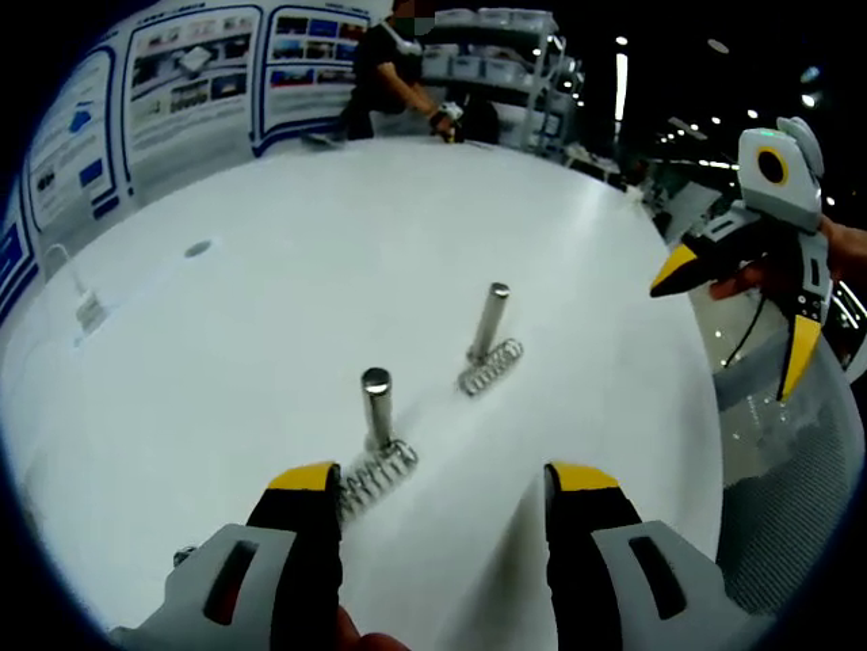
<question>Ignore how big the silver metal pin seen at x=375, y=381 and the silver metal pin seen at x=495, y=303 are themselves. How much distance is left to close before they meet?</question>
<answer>7.7 cm.</answer>
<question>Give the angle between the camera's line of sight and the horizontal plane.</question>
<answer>42°.</answer>
